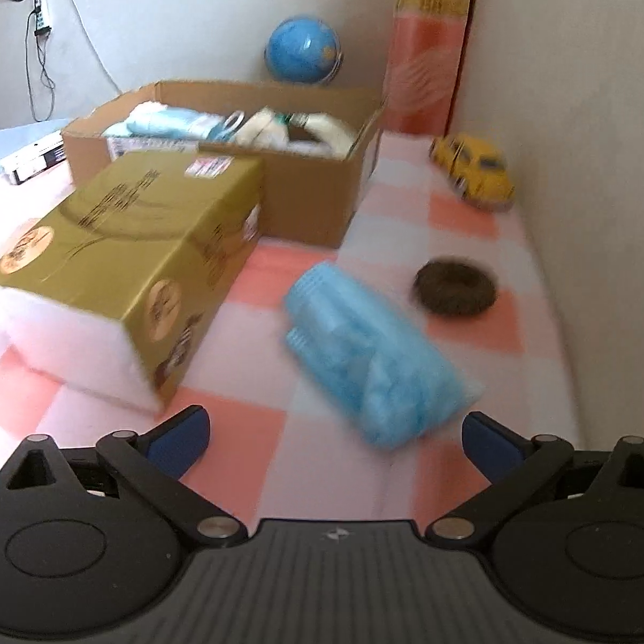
In a nearest-first ordering of the blue mask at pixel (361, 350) and the blue globe by distance from the camera, would placing the blue globe first be correct or wrong?
wrong
If a flash went off at the camera, which object would its light reach first, the blue mask or the blue globe?
the blue mask
